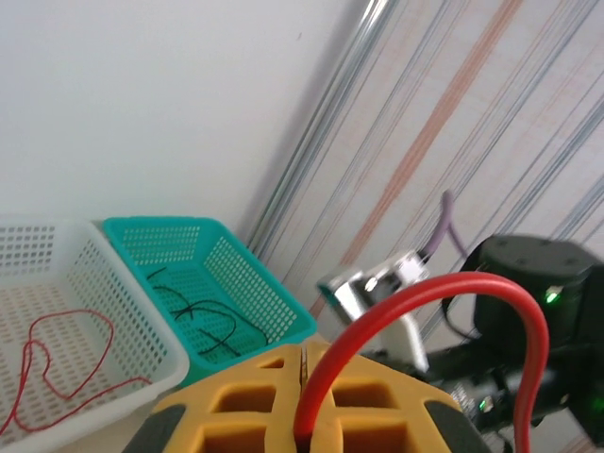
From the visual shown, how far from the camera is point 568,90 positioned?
24.11 inches

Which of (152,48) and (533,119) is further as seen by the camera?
(533,119)

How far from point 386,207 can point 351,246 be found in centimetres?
12.4

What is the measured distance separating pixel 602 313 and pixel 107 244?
0.60 metres

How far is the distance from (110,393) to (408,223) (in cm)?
60.7

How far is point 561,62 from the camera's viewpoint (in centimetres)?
61.8

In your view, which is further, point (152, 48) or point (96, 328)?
point (152, 48)

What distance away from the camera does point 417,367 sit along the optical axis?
0.745 ft

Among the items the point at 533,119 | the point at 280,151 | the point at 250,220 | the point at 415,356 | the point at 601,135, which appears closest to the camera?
the point at 415,356

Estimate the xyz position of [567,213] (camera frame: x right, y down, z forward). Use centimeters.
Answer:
(45.6, -1.8, 61.5)

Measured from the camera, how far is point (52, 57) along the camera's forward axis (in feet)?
1.67

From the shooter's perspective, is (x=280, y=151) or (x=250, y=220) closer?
(x=280, y=151)

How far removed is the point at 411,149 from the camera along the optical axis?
769 mm

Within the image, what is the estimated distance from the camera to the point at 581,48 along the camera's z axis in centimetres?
60.2

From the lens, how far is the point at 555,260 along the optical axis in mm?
216

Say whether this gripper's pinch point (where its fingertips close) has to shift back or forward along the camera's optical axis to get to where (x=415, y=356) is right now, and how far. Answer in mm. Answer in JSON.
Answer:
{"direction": "forward", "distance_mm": 134}

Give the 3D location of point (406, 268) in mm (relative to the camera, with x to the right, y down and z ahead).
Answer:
(66, 27, 226)

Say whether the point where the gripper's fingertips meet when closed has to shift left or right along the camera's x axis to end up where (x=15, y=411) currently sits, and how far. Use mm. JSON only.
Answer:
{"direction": "left", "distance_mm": 319}

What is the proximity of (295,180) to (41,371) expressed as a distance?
2.109 feet

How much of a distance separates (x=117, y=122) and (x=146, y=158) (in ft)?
0.31

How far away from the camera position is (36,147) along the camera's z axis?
56.3 centimetres

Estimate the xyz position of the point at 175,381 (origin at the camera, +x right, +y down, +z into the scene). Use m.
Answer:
(-0.144, 0.185, 0.428)

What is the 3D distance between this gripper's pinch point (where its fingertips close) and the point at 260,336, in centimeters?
64.4

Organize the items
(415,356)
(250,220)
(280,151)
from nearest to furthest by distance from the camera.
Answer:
(415,356), (280,151), (250,220)

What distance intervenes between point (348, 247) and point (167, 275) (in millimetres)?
403

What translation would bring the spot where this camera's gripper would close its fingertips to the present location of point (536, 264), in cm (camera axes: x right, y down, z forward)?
(13.7, -1.1, 11.7)

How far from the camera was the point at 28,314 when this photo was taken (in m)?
0.52
